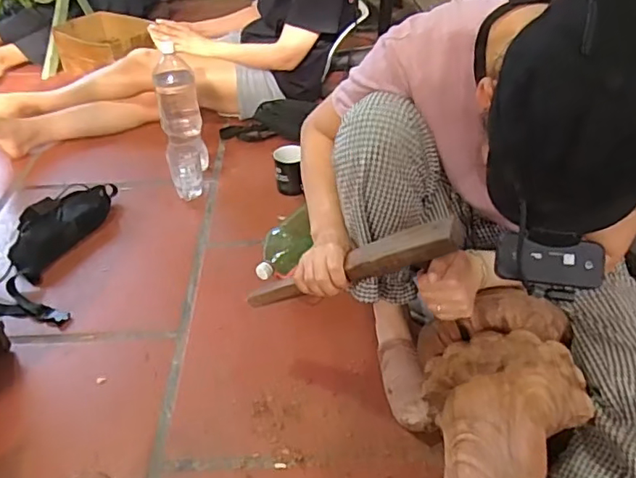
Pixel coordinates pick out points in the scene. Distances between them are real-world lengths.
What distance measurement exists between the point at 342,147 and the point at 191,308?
0.496m

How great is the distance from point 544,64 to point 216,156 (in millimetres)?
1165

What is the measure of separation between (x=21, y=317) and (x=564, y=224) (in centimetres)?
96.3

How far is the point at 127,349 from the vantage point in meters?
0.997

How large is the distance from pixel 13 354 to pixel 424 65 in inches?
33.44

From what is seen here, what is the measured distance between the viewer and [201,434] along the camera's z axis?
859 mm

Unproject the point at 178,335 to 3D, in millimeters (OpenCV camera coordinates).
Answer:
(-256, 178, 1014)

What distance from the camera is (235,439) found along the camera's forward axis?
0.849 m

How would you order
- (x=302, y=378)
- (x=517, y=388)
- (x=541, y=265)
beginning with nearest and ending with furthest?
(x=541, y=265), (x=517, y=388), (x=302, y=378)

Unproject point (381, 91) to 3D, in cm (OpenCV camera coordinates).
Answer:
(8.4, -19.4, 72.9)

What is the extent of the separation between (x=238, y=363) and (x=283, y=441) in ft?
0.537

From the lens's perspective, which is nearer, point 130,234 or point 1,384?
point 1,384

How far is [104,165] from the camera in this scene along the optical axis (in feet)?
5.061

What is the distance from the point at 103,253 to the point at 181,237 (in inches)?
6.78

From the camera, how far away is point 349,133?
2.404 ft

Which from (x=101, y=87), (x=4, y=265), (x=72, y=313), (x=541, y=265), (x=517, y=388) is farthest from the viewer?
(x=101, y=87)

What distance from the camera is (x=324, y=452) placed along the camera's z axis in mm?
827

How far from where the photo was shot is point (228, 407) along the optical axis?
892 mm

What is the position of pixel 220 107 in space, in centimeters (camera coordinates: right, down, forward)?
(-28.8, -38.7, 162.2)

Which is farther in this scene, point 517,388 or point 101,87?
point 101,87

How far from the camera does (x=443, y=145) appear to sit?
0.765 m

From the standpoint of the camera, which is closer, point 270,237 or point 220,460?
point 220,460

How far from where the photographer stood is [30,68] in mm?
1993
